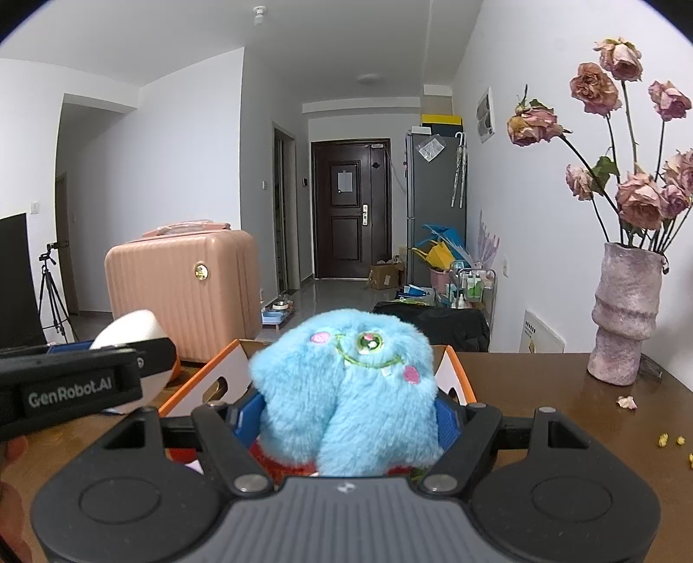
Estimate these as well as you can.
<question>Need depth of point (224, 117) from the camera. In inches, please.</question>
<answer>approximately 91.7 in</answer>
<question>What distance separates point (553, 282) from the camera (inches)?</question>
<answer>approximately 42.8 in</answer>
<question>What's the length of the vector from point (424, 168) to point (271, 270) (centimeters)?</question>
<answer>approximately 189.9 cm</answer>
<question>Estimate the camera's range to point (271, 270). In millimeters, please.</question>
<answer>approximately 3422 mm</answer>
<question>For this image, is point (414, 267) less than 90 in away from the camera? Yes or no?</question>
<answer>no</answer>
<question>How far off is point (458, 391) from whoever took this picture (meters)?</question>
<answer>approximately 0.358 m</answer>
